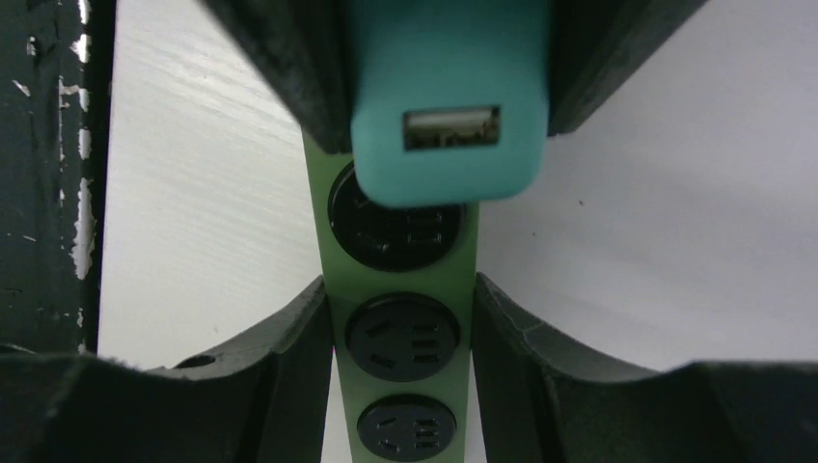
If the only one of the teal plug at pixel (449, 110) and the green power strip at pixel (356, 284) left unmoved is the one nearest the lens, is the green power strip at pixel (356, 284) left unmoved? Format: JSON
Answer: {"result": "no"}
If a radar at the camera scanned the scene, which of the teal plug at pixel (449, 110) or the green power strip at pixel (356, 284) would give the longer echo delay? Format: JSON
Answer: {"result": "the green power strip"}
